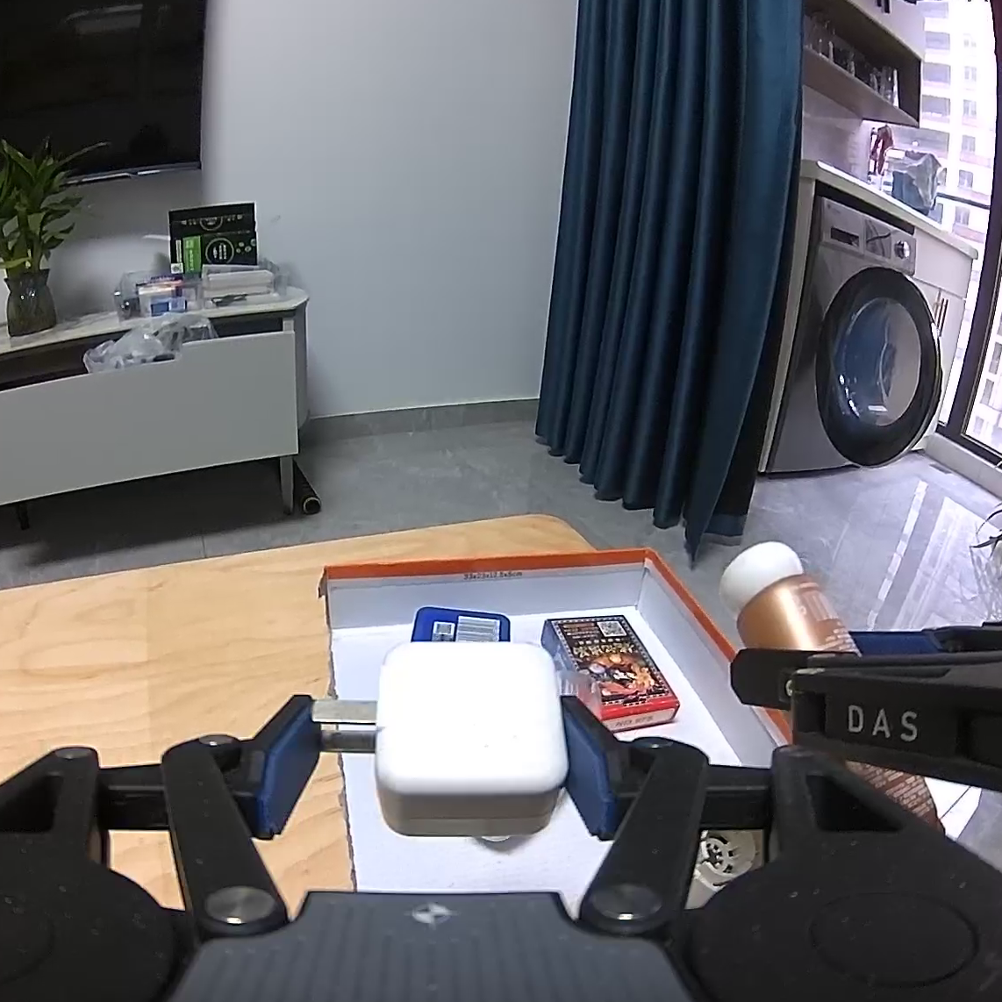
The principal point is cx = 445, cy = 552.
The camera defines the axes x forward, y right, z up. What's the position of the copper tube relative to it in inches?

[7.6, 4.5, -0.6]

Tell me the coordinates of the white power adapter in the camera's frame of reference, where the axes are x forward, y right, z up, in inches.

[5.1, 0.3, -1.4]

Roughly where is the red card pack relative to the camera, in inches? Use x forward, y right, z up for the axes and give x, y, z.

[14.6, 4.0, -2.6]

